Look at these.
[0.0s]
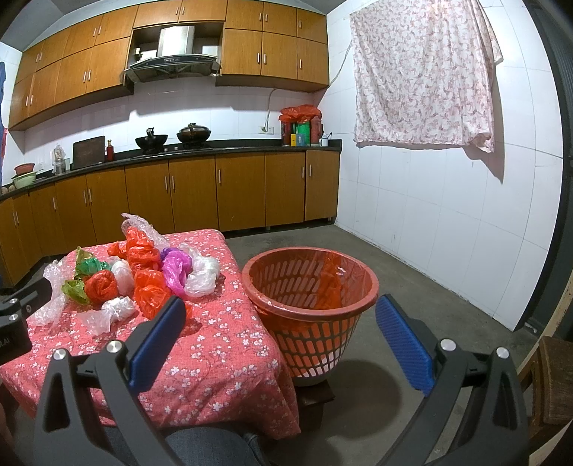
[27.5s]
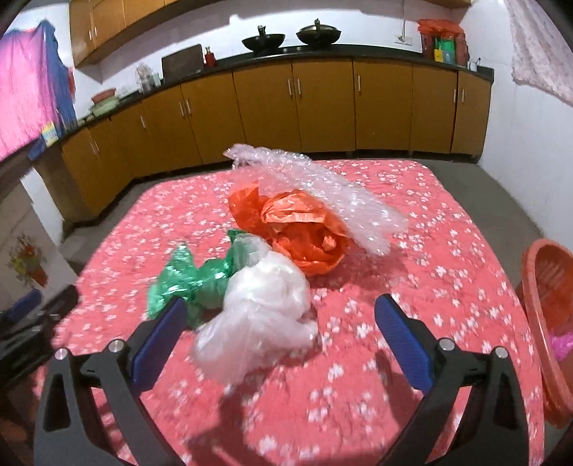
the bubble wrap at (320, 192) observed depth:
16.8cm
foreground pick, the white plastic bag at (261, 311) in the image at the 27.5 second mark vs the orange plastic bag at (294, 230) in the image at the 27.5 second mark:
the white plastic bag
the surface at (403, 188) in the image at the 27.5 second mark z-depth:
29.6cm
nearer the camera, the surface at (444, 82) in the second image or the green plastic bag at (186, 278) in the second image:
the green plastic bag at (186, 278) in the second image
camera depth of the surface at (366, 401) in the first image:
57.9cm
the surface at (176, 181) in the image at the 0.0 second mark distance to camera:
160.8cm
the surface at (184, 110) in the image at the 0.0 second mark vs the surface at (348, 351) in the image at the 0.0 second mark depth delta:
107.2cm
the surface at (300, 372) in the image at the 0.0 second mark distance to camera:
43.1cm
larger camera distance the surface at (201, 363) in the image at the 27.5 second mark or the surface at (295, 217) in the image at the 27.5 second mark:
the surface at (295, 217) in the image at the 27.5 second mark
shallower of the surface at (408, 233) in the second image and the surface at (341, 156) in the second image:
the surface at (408, 233) in the second image
